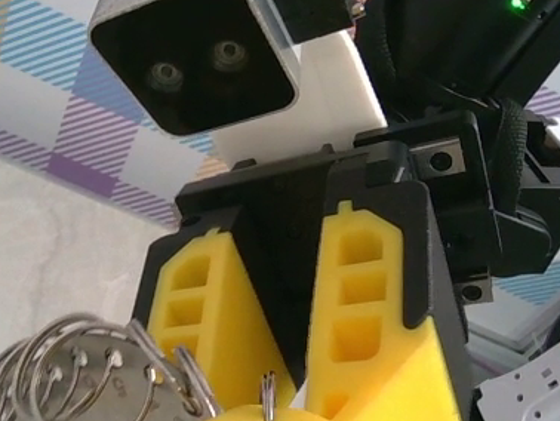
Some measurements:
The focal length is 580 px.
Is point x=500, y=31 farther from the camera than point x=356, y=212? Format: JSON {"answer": true}
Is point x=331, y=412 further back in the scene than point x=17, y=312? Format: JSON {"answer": false}
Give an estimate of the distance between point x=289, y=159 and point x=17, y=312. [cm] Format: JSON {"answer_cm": 43.9}
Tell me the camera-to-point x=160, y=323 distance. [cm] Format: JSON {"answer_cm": 14.2}
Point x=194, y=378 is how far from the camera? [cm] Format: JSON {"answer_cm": 12.2}
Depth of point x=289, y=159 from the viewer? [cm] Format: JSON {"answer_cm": 17.3}
